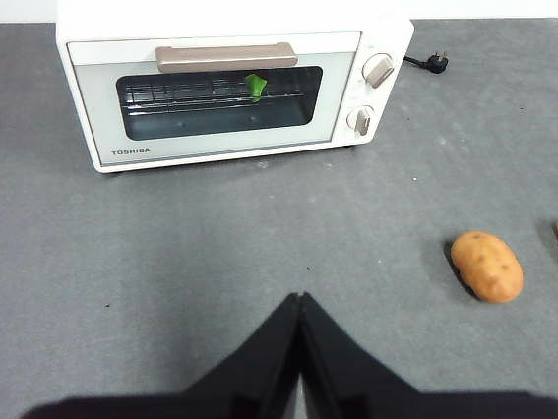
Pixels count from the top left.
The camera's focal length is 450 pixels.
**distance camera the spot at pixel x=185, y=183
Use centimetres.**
It's roughly 58.4 centimetres from the lens.

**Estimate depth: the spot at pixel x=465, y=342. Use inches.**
It's roughly 19.2 inches from the lens.

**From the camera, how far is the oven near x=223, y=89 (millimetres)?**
I'd say 520 millimetres.

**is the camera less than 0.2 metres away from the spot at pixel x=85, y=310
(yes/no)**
no

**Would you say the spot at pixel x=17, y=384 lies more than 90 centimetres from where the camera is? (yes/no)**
no

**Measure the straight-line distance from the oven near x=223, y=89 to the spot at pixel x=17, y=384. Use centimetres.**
Just about 36.1 centimetres.

